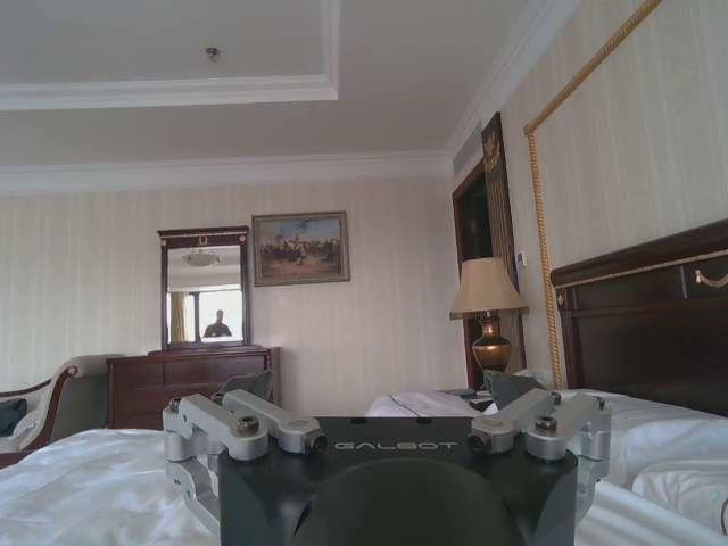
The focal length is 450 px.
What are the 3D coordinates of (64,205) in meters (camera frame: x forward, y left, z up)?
(3.734, 2.494, 0.596)

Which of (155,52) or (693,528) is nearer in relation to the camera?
(693,528)

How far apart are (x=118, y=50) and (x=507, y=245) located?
99.62 inches

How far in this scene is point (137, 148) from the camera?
347.4 centimetres

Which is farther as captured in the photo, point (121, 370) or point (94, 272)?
point (94, 272)

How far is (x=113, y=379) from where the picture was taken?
3.116 metres

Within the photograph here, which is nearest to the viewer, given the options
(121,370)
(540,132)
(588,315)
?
(588,315)

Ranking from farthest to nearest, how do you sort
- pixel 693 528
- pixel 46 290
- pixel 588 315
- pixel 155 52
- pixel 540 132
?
1. pixel 46 290
2. pixel 155 52
3. pixel 540 132
4. pixel 588 315
5. pixel 693 528

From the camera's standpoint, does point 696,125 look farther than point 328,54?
No

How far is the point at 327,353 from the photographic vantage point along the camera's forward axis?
3.698 meters

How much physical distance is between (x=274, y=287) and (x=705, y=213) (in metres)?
3.017

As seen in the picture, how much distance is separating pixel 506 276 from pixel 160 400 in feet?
8.105

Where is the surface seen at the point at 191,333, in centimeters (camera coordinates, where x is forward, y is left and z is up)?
(361.9, 136.4, -47.5)

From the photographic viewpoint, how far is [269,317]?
3711 millimetres

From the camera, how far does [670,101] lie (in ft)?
4.581

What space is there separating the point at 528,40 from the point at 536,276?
1.239m

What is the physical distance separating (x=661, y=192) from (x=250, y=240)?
3.007 m

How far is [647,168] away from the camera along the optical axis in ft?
4.946

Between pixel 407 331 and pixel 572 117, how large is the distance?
7.271ft

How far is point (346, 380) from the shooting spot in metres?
3.677

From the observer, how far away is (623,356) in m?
1.624

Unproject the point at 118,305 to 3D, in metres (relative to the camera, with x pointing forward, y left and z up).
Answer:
(3.654, 1.983, -0.246)

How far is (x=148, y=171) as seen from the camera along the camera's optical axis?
3.801 m
